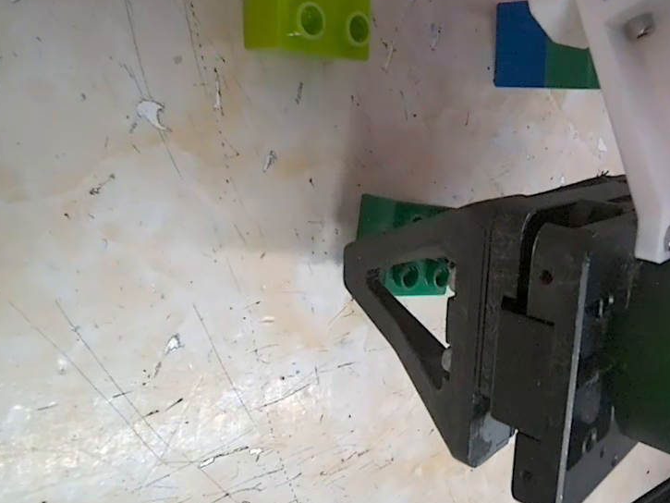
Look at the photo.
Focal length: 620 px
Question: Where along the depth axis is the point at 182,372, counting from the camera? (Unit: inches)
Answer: I'd say 7.8 inches.

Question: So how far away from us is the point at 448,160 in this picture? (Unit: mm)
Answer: Estimated at 248 millimetres.

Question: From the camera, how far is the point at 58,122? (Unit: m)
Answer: Roughly 0.170 metres.

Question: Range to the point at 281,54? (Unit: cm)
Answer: About 20.0 centimetres from the camera.

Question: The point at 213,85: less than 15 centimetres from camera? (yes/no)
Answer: No.

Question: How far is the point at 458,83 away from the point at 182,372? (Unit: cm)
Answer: About 14.2 centimetres.

